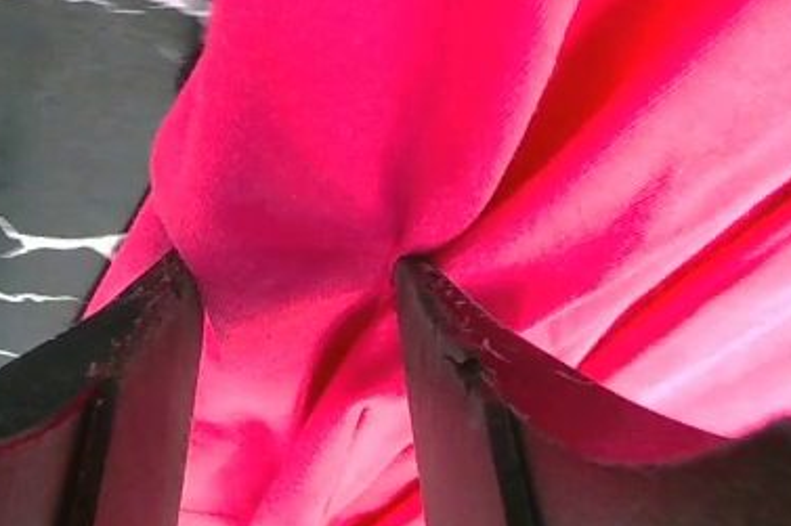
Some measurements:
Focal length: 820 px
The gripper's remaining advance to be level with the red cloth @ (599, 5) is 0.9 cm.
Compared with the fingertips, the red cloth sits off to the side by 4.1 cm to the right.
